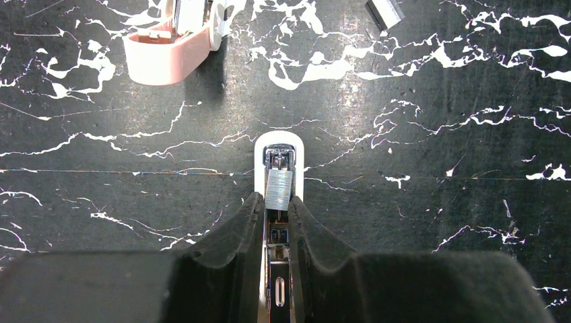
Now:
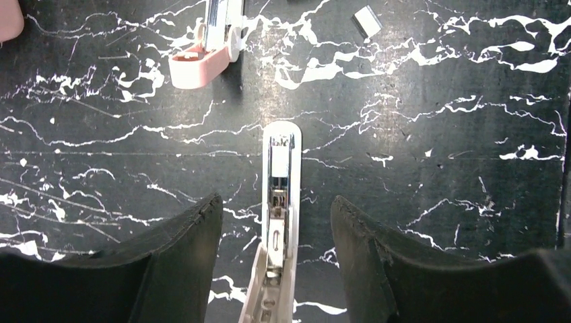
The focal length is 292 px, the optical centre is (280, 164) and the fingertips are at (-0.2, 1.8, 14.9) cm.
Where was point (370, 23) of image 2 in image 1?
[389, 11]
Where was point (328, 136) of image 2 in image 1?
[334, 151]
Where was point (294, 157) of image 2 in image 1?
[296, 176]
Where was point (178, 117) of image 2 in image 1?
[135, 122]
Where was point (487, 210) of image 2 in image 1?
[510, 238]
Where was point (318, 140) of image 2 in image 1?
[321, 156]
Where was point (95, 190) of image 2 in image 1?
[11, 221]
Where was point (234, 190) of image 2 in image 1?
[213, 219]
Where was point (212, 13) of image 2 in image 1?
out of view
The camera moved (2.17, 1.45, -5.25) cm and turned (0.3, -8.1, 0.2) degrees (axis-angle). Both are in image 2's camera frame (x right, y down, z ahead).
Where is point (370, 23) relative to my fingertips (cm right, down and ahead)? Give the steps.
Same point in image 1: (389, 11)
Lens distortion: small
With the camera's turn undone = (389, 11) rotated by (-0.3, 8.1, -0.2) degrees = (438, 2)
Shift in x = 438 - 370 = 68 px
Pixels from centre = 438 - 280 = 158 px
Depth = (focal length * move right - pixels from centre * move ahead) / shift = (292 * 2.17 - 158 * (-5.25)) / 68 = (633.64 - (-829.5)) / 68 = 1463.14 / 68 = 21.5 cm
Right of the camera = (x - centre x) * depth / focal length = (370 - 280) * 21.5 / 292 = 6.6 cm
Down from the camera = (y - centre y) * depth / focal length = (23 - 164) * 21.5 / 292 = -10.4 cm
Offset = (right, down, depth) - fingertips = (6.6, -10.4, 21.5) - (-0.2, 1.8, 14.9) = (6.8, -12.2, 6.6) cm
Between the fingers? no
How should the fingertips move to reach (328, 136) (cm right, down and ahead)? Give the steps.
Same point in image 1: (334, 151)
Lens distortion: small
With the camera's turn undone = (334, 151) rotated by (-0.3, 8.1, -0.2) degrees = (378, 152)
Shift in x = 378 - 328 = 50 px
Pixels from centre = 378 - 280 = 98 px
Depth = (focal length * move right - pixels from centre * move ahead) / shift = (292 * 2.17 - 98 * (-5.25)) / 50 = (633.64 - (-514.5)) / 50 = 1148.14 / 50 = 23.0 cm
Right of the camera = (x - centre x) * depth / focal length = (328 - 280) * 23.0 / 292 = 3.8 cm
Down from the camera = (y - centre y) * depth / focal length = (136 - 164) * 23.0 / 292 = -2.2 cm
Offset = (right, down, depth) - fingertips = (3.8, -2.2, 23.0) - (-0.2, 1.8, 14.9) = (4.0, -4.0, 8.1) cm
Between the fingers? no
